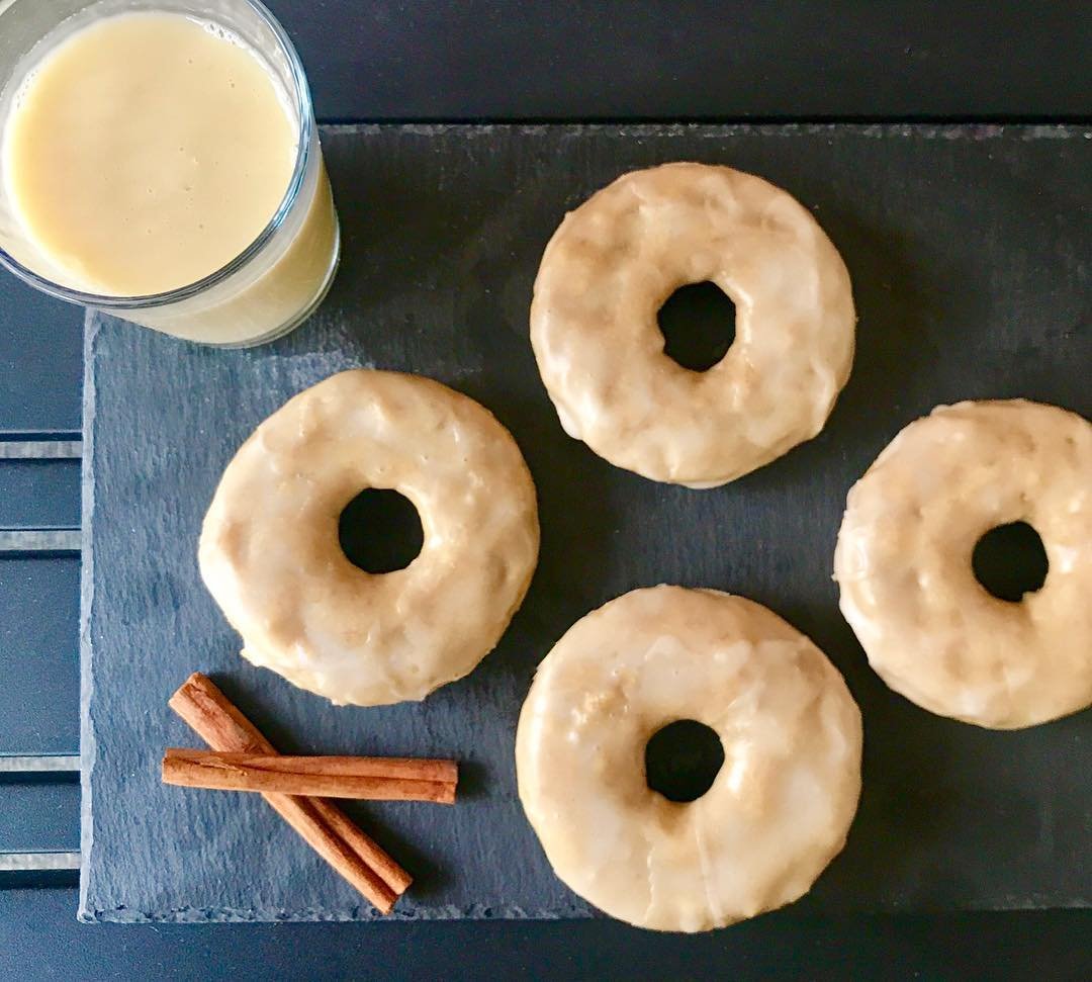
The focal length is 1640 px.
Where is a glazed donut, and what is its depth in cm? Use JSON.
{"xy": [754, 777], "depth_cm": 39.0}
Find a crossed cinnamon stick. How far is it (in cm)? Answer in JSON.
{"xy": [304, 786], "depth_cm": 40.2}
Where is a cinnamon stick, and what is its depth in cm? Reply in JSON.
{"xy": [313, 776], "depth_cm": 40.3}
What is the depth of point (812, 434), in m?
0.406
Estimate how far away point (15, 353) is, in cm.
43.2
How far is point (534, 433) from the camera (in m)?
0.417
